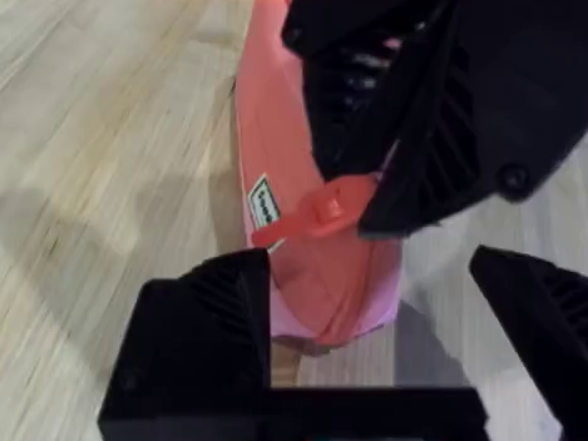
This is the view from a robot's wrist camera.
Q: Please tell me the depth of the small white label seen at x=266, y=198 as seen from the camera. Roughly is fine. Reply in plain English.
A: Its depth is about 24 cm.
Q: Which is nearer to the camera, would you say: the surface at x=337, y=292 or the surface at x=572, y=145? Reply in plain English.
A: The surface at x=572, y=145 is nearer the lens.
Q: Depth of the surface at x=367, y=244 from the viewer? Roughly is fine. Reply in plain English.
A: 19 cm or so.
